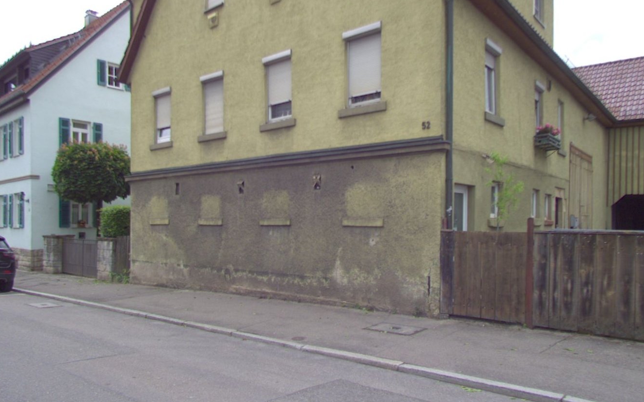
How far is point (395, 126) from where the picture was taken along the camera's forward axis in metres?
8.66

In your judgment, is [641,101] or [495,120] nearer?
[495,120]

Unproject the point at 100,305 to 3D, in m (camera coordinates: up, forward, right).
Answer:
(-2.23, 10.24, -4.86)

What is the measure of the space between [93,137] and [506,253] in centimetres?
1857

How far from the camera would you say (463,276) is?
7.83 m

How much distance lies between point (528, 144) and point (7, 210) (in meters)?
20.7

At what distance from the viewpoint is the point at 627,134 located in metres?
21.0

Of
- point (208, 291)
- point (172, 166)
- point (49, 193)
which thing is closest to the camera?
point (208, 291)

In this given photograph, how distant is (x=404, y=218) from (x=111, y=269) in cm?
1045

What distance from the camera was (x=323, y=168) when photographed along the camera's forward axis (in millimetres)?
9617

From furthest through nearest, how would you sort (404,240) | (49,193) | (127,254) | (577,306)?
(49,193)
(127,254)
(404,240)
(577,306)

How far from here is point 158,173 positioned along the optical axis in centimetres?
1299

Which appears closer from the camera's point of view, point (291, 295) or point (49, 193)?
point (291, 295)

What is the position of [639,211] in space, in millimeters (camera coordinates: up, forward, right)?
(-634, 28652, 18022)

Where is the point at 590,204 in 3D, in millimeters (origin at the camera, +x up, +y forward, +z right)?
(-135, 18347, 9790)

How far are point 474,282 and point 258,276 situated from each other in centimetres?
478

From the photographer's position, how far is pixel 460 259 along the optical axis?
25.9 ft

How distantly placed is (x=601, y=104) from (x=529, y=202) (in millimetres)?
8524

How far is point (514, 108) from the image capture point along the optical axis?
1119 cm

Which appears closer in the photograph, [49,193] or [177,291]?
[177,291]

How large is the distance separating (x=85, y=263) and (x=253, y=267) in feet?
29.1

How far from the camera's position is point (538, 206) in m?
12.9

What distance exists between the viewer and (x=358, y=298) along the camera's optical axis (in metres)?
9.03
